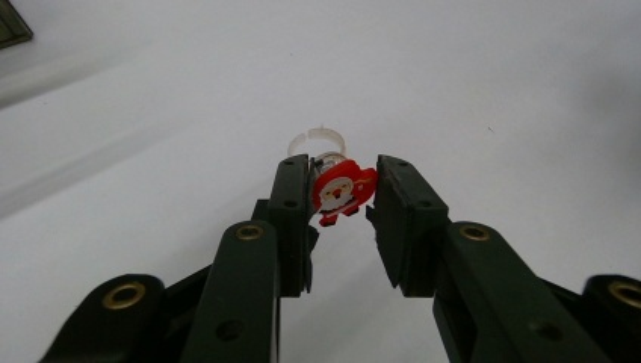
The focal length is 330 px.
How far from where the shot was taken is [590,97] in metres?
0.245

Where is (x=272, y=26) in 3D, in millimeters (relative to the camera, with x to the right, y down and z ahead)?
(-36, -116, 244)

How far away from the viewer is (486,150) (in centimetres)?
20.9

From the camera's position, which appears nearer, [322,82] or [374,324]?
[374,324]

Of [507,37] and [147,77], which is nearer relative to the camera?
[147,77]

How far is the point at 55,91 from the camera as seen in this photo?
193 mm

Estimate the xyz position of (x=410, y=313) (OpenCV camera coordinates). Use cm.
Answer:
(4.2, 6.2, 15.4)

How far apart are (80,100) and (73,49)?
46mm

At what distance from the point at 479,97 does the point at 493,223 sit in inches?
3.84

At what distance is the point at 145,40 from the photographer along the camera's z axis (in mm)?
223

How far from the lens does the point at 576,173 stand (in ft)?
0.681

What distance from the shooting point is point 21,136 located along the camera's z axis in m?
0.176

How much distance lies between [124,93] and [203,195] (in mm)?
89

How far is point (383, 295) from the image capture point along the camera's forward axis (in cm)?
15.7

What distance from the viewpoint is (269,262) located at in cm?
6.4

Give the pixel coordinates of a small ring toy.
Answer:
(343, 188)

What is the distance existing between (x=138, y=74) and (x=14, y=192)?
0.307 feet

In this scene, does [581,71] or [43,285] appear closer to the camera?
[43,285]
